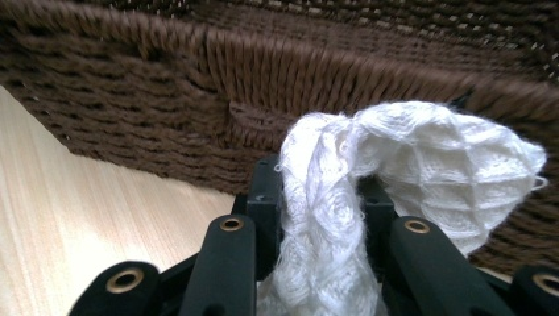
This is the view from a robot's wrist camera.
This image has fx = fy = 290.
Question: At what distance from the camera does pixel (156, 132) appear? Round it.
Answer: Estimated at 16 centimeters.

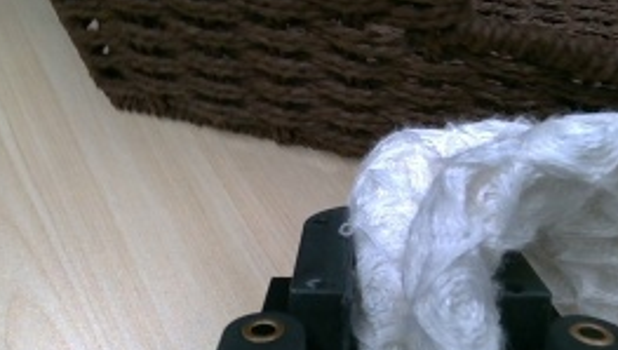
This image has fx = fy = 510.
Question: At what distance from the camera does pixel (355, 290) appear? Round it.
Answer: Estimated at 8 centimeters.

